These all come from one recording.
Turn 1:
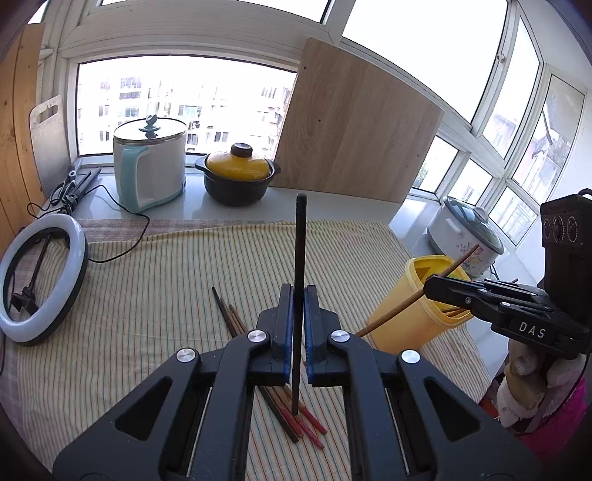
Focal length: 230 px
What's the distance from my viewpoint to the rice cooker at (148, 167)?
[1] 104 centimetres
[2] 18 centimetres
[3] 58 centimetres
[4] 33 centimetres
[4] 33 centimetres
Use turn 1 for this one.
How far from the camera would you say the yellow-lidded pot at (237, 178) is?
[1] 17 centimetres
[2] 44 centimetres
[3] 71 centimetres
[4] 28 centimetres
[2] 44 centimetres
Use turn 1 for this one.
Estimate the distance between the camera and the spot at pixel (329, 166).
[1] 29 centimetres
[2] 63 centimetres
[2] 63 centimetres
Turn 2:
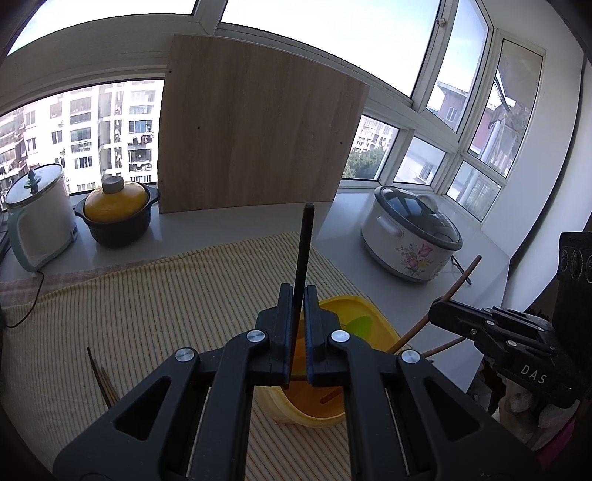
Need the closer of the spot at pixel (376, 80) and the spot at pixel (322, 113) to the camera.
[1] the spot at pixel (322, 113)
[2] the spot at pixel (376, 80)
[1] the spot at pixel (322, 113)
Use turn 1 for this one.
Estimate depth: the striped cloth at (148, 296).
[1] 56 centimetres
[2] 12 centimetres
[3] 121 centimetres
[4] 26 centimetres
[4] 26 centimetres
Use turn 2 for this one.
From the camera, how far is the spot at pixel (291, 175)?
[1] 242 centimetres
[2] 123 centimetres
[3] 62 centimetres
[3] 62 centimetres
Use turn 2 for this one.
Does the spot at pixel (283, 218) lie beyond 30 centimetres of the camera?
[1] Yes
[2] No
[1] Yes
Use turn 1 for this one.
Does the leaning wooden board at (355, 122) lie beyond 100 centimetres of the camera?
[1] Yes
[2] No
[2] No
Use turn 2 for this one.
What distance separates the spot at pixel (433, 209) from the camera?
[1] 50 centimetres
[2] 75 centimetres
[1] 50 centimetres
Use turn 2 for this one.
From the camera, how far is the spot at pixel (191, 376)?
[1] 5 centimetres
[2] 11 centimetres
[1] 5 centimetres
